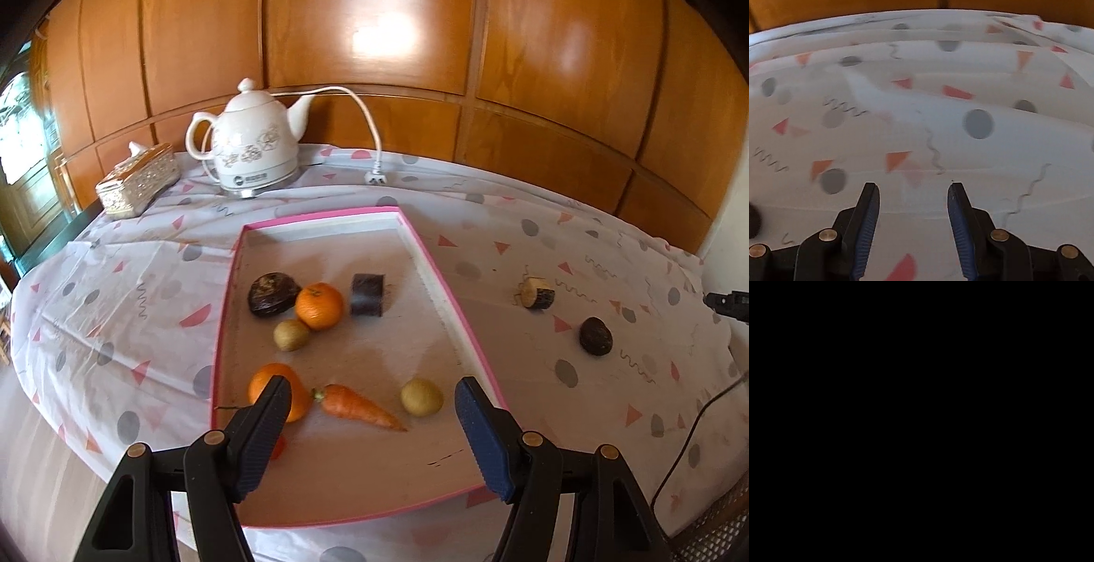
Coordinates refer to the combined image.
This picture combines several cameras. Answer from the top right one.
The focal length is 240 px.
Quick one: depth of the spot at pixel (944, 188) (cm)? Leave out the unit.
22.8
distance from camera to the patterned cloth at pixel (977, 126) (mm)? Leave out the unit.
235
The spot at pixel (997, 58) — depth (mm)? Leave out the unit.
288
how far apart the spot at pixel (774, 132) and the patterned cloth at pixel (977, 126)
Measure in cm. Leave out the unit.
25.1
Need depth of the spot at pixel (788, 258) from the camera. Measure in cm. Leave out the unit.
6.6
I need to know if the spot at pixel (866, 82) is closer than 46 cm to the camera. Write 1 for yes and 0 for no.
1
